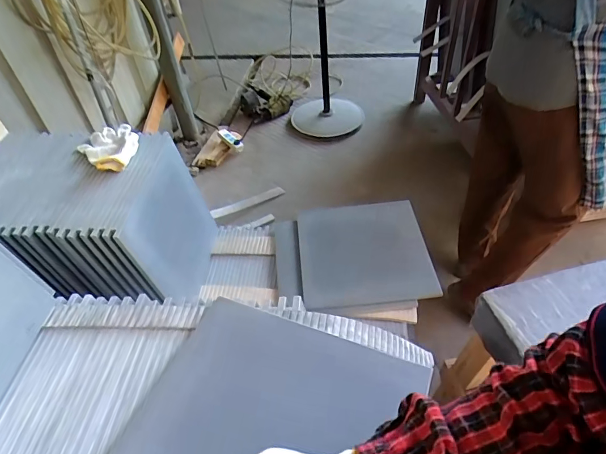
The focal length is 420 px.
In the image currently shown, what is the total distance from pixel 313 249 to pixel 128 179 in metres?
0.446

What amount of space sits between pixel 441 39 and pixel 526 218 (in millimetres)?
954

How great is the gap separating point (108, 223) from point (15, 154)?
0.360 metres

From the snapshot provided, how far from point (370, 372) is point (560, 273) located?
18.99 inches

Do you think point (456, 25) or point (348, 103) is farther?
point (348, 103)

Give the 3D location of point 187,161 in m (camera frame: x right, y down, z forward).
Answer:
(-0.647, -0.368, 2.354)

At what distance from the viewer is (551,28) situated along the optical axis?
82.7 cm

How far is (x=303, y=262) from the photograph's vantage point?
3.283ft

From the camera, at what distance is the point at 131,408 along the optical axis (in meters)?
0.518

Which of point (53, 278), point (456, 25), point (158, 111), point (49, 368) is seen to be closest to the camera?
point (49, 368)

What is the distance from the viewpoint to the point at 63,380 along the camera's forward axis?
1.780 feet

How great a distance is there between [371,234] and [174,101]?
181.7 centimetres

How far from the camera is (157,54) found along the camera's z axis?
2270mm

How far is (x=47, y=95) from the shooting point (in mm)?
1589

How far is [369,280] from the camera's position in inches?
37.20

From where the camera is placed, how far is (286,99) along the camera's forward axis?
2.783 meters

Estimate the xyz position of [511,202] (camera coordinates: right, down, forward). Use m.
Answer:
(0.633, -0.075, 1.270)

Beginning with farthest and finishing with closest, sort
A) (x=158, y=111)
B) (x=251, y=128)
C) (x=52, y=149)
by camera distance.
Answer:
(x=251, y=128) → (x=158, y=111) → (x=52, y=149)

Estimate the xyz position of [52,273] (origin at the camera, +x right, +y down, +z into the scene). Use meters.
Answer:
(-0.498, 0.093, 0.832)

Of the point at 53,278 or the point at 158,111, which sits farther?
the point at 158,111

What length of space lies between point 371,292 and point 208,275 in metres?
0.398

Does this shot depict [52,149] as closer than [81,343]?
No

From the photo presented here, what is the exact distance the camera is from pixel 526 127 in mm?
1021
